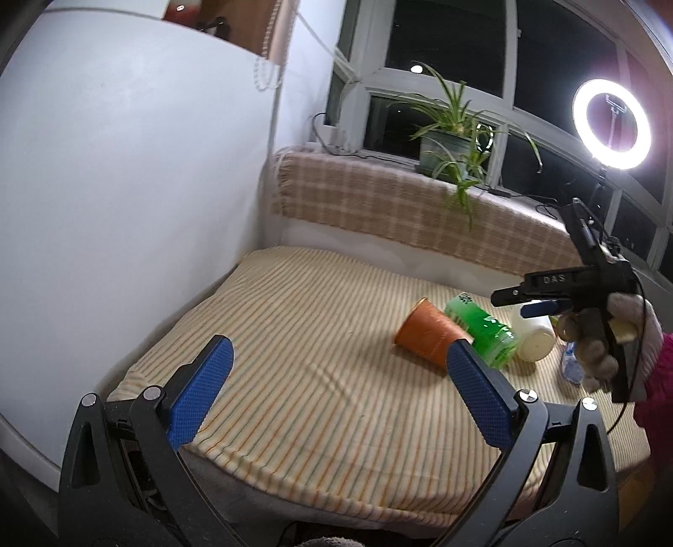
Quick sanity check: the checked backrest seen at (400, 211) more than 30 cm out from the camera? yep
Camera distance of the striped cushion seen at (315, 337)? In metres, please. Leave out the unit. 0.329
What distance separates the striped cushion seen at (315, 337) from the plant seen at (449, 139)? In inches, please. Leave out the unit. 20.2
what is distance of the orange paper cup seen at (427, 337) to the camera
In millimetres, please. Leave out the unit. 291
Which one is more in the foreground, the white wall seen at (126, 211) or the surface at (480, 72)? white wall seen at (126, 211)
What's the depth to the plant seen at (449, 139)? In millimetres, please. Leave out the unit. 508
